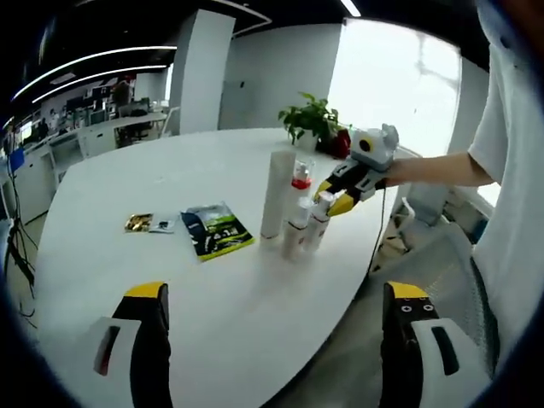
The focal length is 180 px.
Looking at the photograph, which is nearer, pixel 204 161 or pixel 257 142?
pixel 204 161

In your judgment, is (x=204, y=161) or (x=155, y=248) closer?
(x=155, y=248)

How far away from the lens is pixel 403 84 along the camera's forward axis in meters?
1.436

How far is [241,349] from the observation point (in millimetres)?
176

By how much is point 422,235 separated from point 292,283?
1493mm

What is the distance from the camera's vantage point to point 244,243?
34.3 cm

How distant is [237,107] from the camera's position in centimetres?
318.9

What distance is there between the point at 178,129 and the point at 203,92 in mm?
714

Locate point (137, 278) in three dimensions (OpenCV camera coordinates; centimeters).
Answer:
(-22.8, 12.5, 22.2)

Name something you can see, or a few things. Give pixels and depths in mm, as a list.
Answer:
- red-based bottle (301, 177): 311 mm
- small gold packet (140, 224): 327 mm
- tall white tube (277, 194): 275 mm
- green sachet (217, 230): 359 mm
- potted plant (310, 119): 922 mm

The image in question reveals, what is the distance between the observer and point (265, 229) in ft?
1.033

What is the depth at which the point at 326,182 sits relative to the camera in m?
0.312

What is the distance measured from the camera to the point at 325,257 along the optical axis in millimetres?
343

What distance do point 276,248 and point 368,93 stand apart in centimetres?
247.3

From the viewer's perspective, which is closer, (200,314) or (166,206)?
(200,314)

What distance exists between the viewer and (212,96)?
8.287 ft

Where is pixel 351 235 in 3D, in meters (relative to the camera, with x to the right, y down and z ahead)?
(0.197, 0.078, 0.415)

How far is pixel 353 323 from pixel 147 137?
11.385ft
